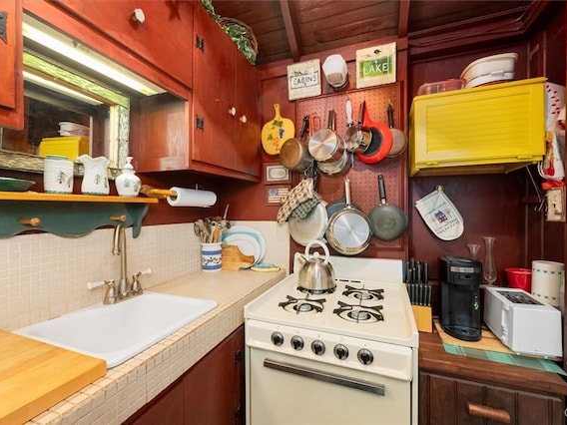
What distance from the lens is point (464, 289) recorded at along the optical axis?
3.86ft

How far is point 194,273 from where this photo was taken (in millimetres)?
1639

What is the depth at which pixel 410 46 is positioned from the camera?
1526mm

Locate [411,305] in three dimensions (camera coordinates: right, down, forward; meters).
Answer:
(0.63, 0.46, 1.28)

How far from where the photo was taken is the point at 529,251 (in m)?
1.34

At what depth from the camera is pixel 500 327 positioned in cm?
109

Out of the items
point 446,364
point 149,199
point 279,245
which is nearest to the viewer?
point 446,364

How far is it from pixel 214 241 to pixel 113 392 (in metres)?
1.15

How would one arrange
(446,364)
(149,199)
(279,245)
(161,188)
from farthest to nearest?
(279,245) > (161,188) > (149,199) > (446,364)

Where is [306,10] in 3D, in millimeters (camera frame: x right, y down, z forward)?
(136, -1173, 1524)

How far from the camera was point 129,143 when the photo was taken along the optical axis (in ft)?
4.16

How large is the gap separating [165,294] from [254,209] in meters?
0.85

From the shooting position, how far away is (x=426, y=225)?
1535mm

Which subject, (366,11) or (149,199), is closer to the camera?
(149,199)

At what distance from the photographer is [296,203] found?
1583 mm

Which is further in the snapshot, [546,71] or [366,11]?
[366,11]

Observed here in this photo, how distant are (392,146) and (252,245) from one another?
110 centimetres

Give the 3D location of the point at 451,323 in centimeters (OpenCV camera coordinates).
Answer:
(77, 51, 120)

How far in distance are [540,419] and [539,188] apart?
3.10ft

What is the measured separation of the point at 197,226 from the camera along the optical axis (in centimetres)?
169

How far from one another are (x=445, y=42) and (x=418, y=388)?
1.73 metres

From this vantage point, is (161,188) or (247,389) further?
(161,188)

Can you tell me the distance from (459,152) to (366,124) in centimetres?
55
